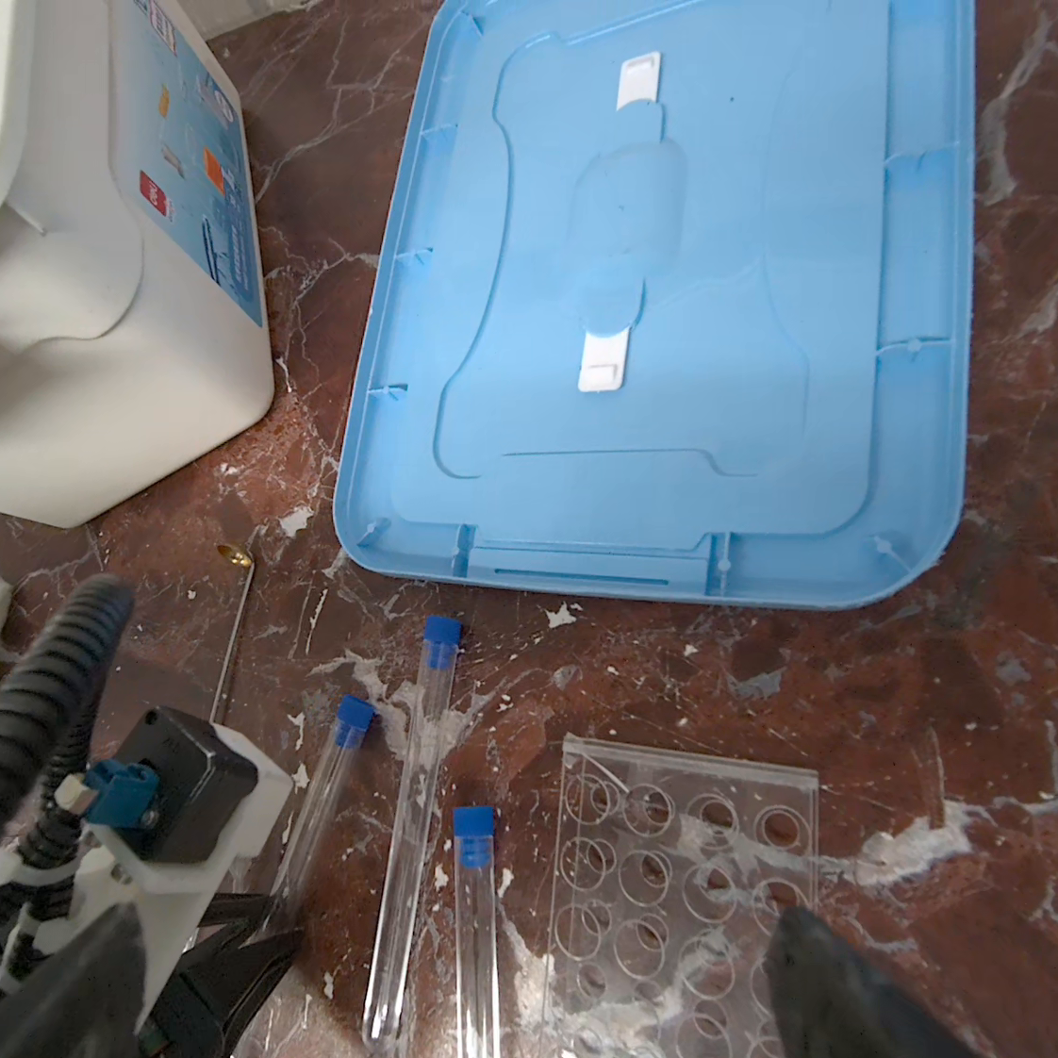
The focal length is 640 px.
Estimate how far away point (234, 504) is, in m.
0.369
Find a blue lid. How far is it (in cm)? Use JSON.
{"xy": [662, 394], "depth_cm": 26.3}
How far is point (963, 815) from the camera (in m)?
0.193
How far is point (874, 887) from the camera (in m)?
0.198
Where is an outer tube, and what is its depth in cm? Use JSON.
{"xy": [410, 846], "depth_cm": 27.0}
